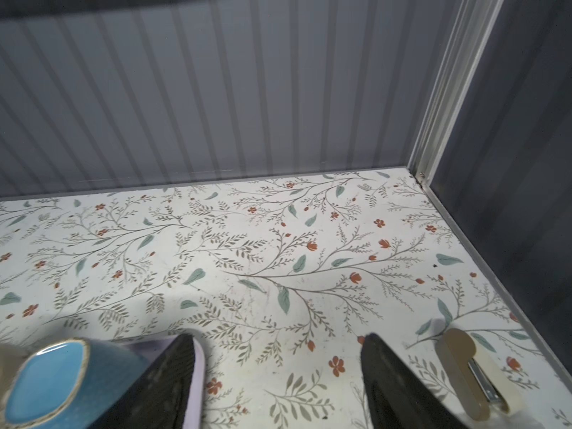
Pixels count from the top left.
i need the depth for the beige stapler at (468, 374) The camera is 22.4 centimetres from the beige stapler at (468, 374).
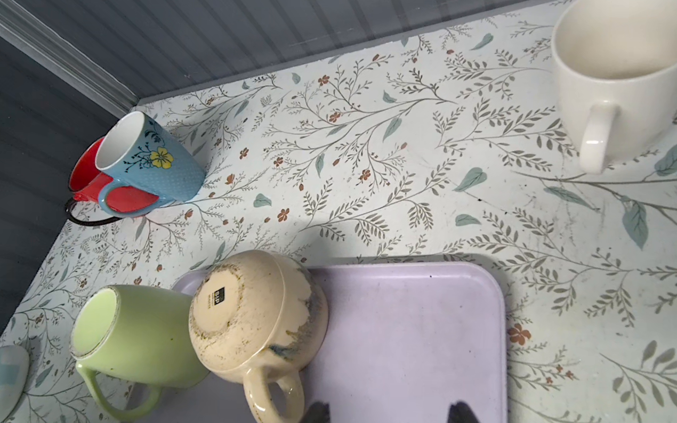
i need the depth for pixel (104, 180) The camera is 51.4 centimetres from pixel (104, 180).
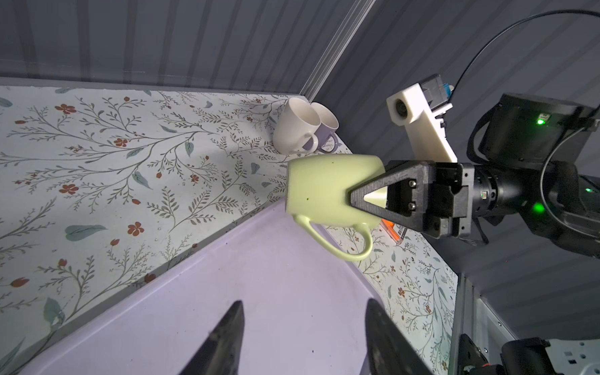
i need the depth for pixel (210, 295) The camera is 27.8 centimetres from pixel (210, 295).
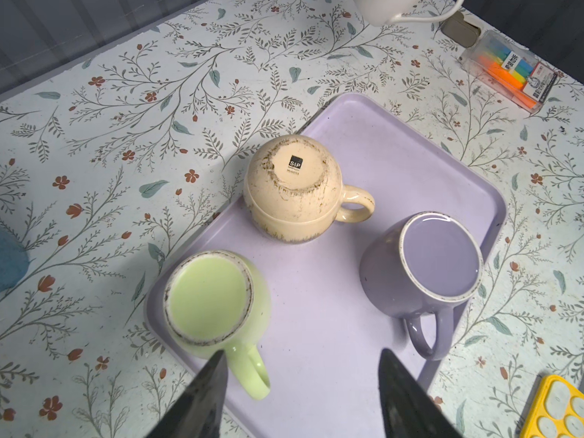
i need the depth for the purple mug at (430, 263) The camera is 21.0 centimetres from the purple mug at (430, 263).
